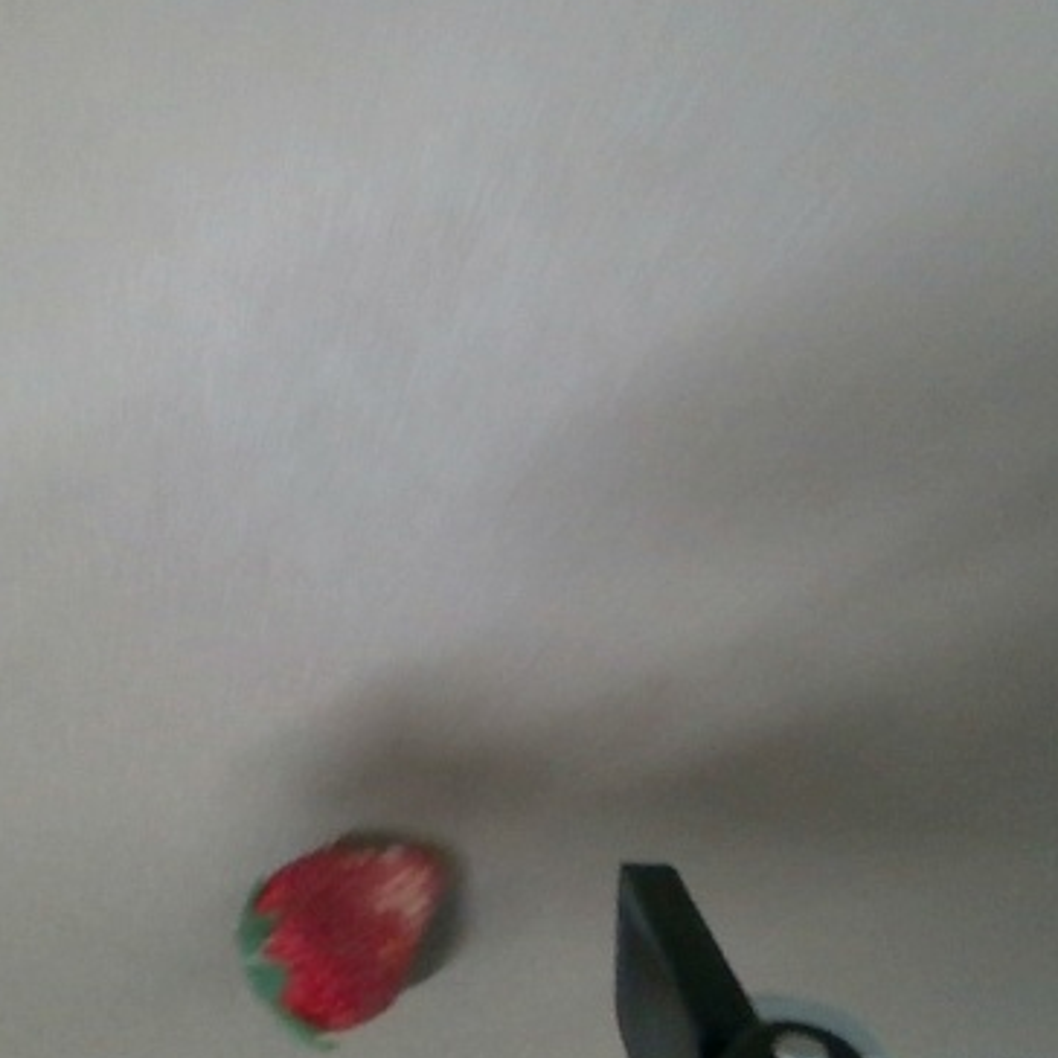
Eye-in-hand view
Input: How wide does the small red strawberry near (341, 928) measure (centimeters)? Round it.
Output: 3
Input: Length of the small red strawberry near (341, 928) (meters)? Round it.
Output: 0.04
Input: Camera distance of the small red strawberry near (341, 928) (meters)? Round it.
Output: 0.20
